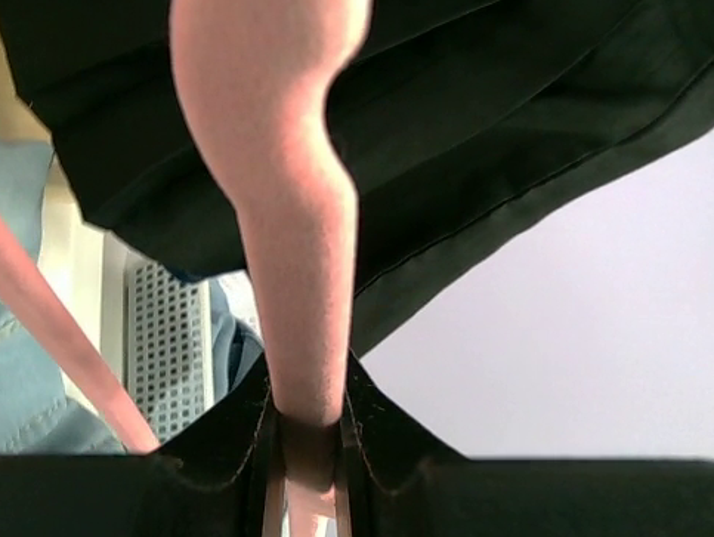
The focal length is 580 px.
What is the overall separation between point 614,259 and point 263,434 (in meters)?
0.86

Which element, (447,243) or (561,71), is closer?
(561,71)

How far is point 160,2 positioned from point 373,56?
118mm

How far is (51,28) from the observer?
31.4 centimetres

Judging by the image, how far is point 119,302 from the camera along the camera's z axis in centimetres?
57.1

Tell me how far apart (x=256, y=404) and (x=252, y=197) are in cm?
4.7

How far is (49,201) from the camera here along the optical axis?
484mm

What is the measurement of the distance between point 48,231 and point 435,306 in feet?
1.89

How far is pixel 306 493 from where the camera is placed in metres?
0.12

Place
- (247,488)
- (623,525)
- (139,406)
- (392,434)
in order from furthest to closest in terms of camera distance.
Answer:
(139,406) → (392,434) → (247,488) → (623,525)

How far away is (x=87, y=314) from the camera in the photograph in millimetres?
511

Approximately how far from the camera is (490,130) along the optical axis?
12.12 inches

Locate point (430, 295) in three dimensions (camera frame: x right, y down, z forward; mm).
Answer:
(46, 17, 364)

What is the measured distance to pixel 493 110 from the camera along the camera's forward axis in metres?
0.29

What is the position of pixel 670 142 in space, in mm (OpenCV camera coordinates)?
(163, -65, 310)

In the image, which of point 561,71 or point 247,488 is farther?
point 561,71

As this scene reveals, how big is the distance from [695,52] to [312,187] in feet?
1.00

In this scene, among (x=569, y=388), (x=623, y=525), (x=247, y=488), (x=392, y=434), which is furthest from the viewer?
(x=569, y=388)

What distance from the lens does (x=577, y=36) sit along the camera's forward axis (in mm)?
291

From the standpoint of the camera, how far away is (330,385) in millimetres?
96

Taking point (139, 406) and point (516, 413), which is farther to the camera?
point (516, 413)

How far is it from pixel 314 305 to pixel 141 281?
54.8 centimetres

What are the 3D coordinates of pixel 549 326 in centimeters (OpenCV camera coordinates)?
(27.4, 8.3, 84.0)
